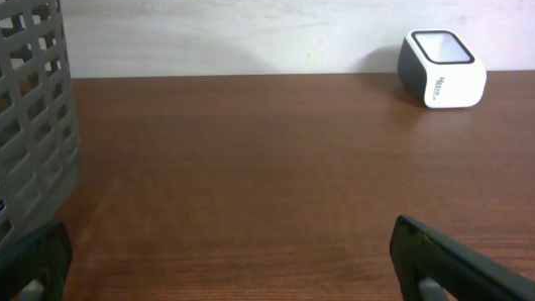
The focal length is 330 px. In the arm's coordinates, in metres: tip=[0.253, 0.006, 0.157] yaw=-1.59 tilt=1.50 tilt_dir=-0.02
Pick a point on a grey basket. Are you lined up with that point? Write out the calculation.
Grey basket: pixel (2, 85)
Where the gripper would land if it went straight down: below the image
Gap right in the image ≈ -0.154 m
Gap up in the image ≈ 0.132 m
Image right, in the arm's axes = (cos(yaw), sin(yaw)) = (cos(-1.59), sin(-1.59)) = (-0.019, -1.000)
Image up, in the arm's axes = (-sin(yaw), cos(yaw)) = (1.000, -0.019)
Move = gap right · image right + gap up · image up = -0.154 · (-0.019, -1.000) + 0.132 · (1.000, -0.019) = (0.135, 0.151) m
Goal = tip + move = (0.253, 0.006) + (0.135, 0.151) = (0.388, 0.157) m
Distance to move = √(0.135² + 0.151²) = 0.203 m
Lined up (within 0.02 m)? 0.203 ≥ 0.02, so no
